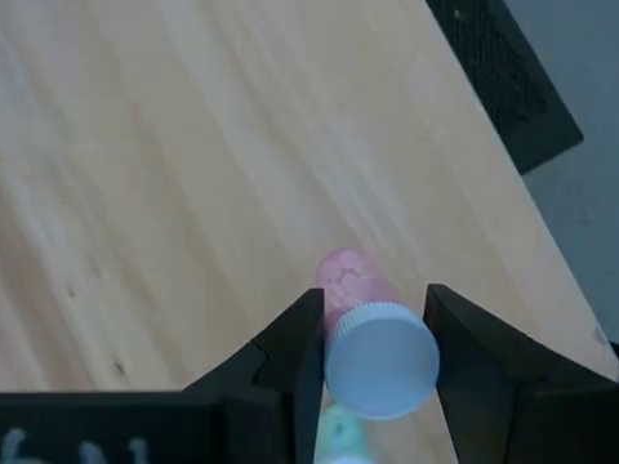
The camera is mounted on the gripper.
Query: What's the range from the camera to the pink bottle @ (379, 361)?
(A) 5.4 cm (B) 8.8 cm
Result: (B)
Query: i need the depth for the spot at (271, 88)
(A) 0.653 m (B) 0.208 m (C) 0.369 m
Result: (B)
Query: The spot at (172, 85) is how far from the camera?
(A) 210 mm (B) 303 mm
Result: (A)
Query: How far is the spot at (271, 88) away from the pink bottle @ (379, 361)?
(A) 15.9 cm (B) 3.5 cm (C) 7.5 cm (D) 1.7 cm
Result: (A)
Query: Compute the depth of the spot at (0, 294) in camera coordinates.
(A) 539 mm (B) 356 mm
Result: (B)
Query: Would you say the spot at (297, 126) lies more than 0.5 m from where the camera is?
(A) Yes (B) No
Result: (B)
